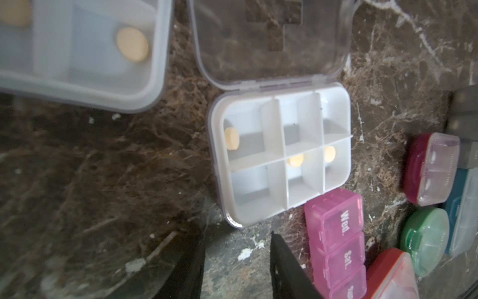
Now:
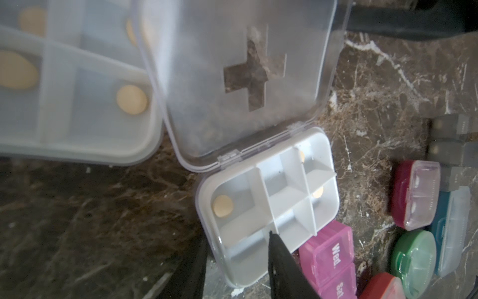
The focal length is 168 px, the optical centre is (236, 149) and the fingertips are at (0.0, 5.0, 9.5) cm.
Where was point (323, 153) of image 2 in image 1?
[340, 114]
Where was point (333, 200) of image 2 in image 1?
[344, 166]
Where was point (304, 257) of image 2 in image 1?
[311, 224]
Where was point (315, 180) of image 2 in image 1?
[330, 137]
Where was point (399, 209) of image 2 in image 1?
[413, 185]
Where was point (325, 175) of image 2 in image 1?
[340, 135]
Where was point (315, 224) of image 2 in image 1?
[325, 184]
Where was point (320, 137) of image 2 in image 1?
[341, 93]
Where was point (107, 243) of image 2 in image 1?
[114, 197]
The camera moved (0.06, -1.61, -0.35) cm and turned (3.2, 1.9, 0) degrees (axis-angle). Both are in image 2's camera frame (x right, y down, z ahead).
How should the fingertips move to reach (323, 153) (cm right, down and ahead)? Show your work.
Same point in image 1: (340, 114)
Lens distortion: small, but non-square pixels can throw off triangulation
Estimated depth ~ 10.9 cm
Right of the camera = (x - centre x) * depth / focal length = (323 - 236) * 10.9 / 168 = 5.6 cm
Down from the camera = (y - centre y) * depth / focal length = (153 - 149) * 10.9 / 168 = 0.3 cm
From the fingertips = (right, down, depth) - fingertips = (5.6, 0.3, 10.9) - (0.0, 5.0, 9.5) = (5.6, -4.7, 1.4) cm
If I closed now, would that point be between the fingertips? no
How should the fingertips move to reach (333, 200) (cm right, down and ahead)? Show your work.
Same point in image 1: (344, 166)
Lens distortion: small, but non-square pixels can throw off triangulation
Estimated depth ~ 11.7 cm
Right of the camera ~ 6.8 cm
Down from the camera ~ 3.3 cm
From the fingertips = (right, down, depth) - fingertips = (6.8, 3.3, 11.7) - (0.0, 5.0, 9.5) = (6.8, -1.7, 2.2) cm
If I closed now, would that point be between the fingertips? no
